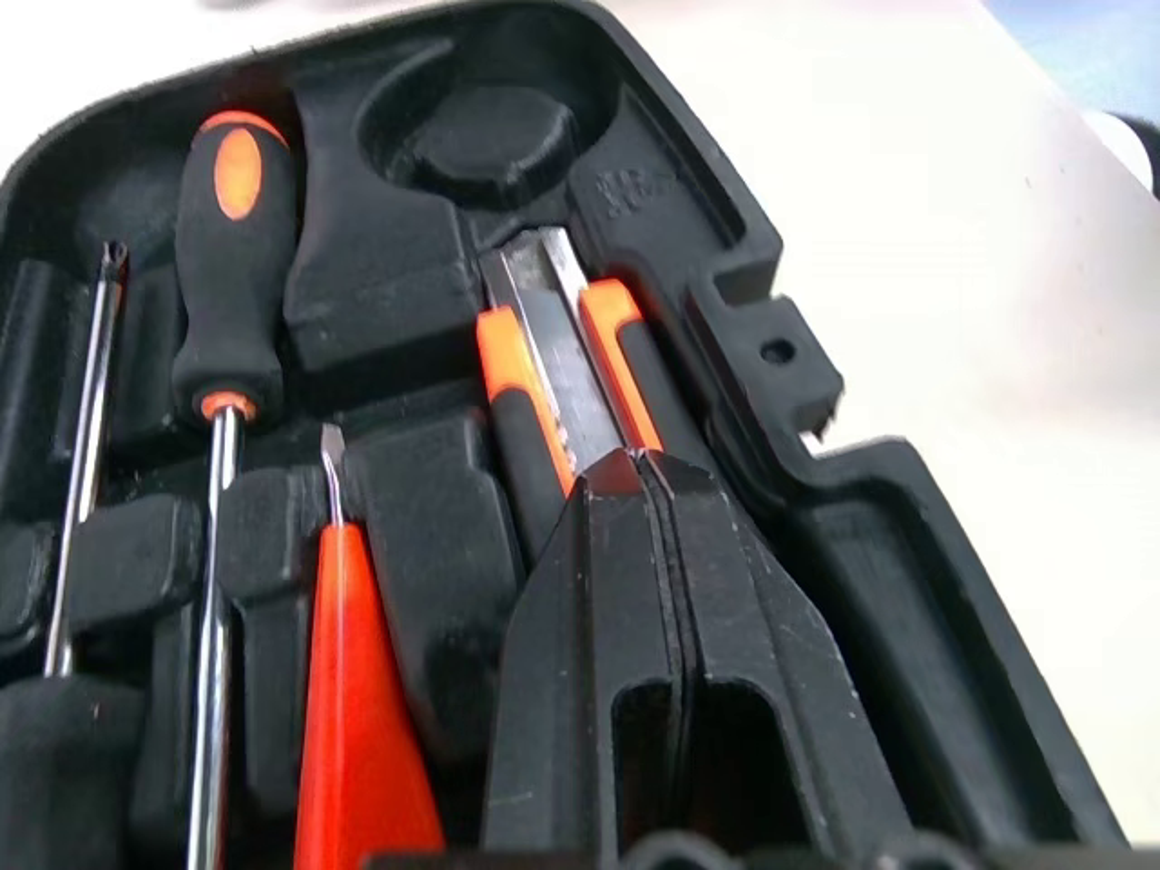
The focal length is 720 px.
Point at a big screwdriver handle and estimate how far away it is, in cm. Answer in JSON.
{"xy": [236, 212], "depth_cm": 14.4}
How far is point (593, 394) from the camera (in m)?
0.120
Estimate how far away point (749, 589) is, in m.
0.067
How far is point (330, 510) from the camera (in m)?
0.113
